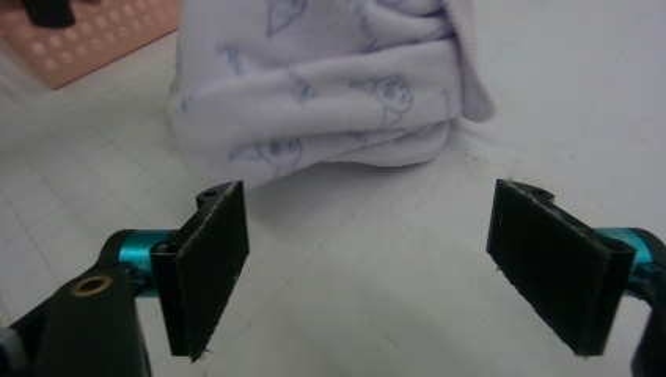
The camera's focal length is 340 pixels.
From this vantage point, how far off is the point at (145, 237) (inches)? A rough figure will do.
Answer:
Roughly 3 in.
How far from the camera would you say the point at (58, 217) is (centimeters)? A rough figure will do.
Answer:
Close to 21 cm.
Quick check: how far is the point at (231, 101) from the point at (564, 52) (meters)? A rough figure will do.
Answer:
Approximately 0.25 m.
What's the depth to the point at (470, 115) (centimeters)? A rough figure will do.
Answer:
Roughly 19 cm from the viewpoint.
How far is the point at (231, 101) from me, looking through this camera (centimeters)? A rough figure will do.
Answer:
About 14 cm.
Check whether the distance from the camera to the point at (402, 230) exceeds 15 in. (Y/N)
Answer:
N
